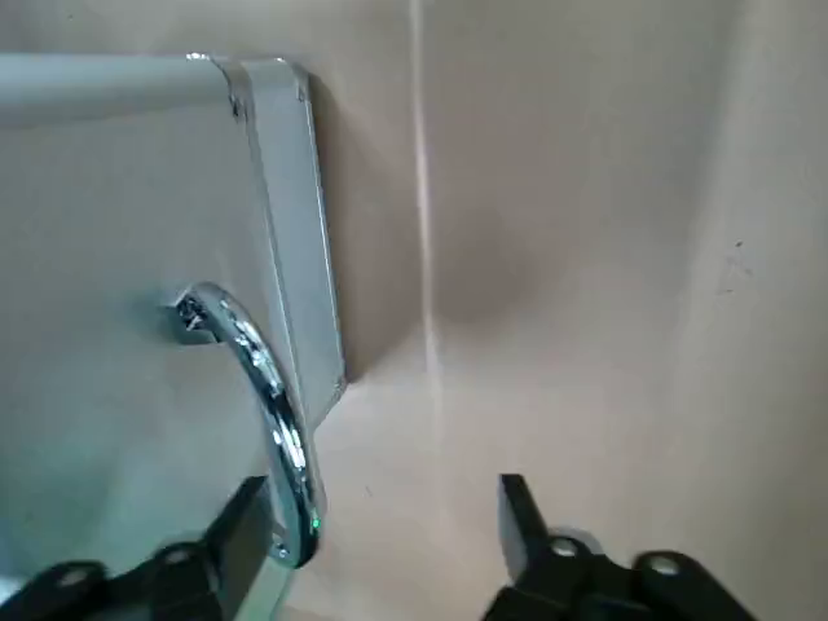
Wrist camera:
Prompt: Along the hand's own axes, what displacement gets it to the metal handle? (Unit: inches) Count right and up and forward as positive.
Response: -2.7, 1.9, 1.5

